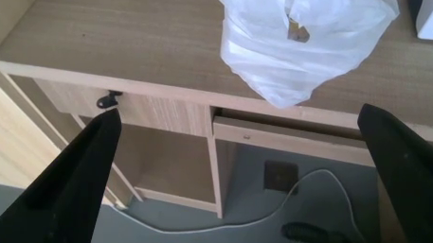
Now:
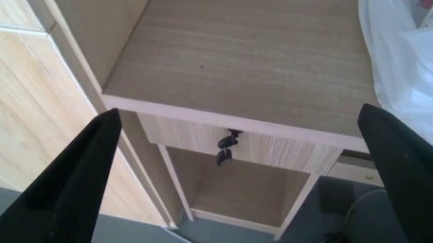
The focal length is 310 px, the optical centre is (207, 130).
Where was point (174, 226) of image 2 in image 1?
[123, 206]
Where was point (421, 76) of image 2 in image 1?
[230, 27]
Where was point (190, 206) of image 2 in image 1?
[133, 185]
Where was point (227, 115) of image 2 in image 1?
[94, 74]
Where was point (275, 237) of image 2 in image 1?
[218, 215]
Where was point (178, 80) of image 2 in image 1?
[58, 46]
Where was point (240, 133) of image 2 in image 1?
[121, 95]
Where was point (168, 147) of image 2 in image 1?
[81, 117]
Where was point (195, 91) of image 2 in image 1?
[71, 54]
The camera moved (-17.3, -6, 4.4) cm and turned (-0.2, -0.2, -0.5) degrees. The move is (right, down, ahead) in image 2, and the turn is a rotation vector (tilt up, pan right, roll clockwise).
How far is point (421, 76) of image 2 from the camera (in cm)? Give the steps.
Match in image 1: (230, 27)
Lens distortion: small
Without the rotation = (230, 27) rotated by (0.2, 0.2, 0.5) degrees = (232, 26)
Parallax in x = 232 - 421 = -189 px
Pixels from centre = 232 - 207 = 25 px
Depth = (focal length · move right - pixels from centre · move ahead) / parallax = (310 · (-17.3) - 25 · 4.4) / (-189) = (-5363 - 110) / (-189) = -5473 / (-189) = 29.0 cm
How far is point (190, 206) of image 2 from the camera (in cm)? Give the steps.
Match in image 1: (133, 185)
Lens distortion: small
Without the rotation = (133, 185) rotated by (0.2, 0.2, 0.5) degrees = (134, 183)
Parallax in x = 134 - 190 = -56 px
Pixels from centre = 134 - 207 = -73 px
Depth = (focal length · move right - pixels from centre · move ahead) / parallax = (310 · (-17.3) - (-73) · 4.4) / (-56) = (-5363 - (-321.2)) / (-56) = -5041.8 / (-56) = 90.0 cm
